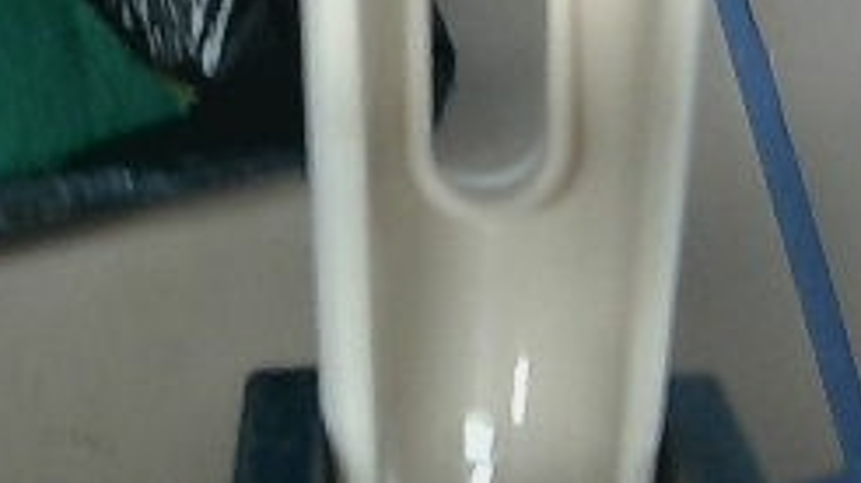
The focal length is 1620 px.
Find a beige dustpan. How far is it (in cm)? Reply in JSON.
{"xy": [491, 295], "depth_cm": 15.5}
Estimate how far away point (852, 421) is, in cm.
43.0
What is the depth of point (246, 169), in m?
0.398
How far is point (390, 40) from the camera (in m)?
0.141
